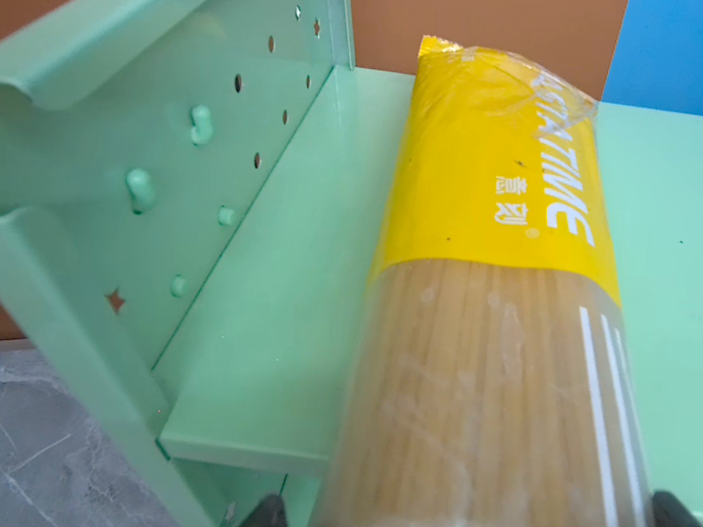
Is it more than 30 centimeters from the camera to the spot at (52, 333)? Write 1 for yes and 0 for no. 0
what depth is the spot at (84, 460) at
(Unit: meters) 0.452 meters
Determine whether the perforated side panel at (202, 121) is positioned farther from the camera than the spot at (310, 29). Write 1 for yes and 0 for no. 0
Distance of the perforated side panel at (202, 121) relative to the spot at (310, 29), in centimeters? 10.3 centimeters
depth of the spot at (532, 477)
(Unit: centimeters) 8.6 centimeters
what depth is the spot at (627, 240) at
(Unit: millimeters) 174 millimeters
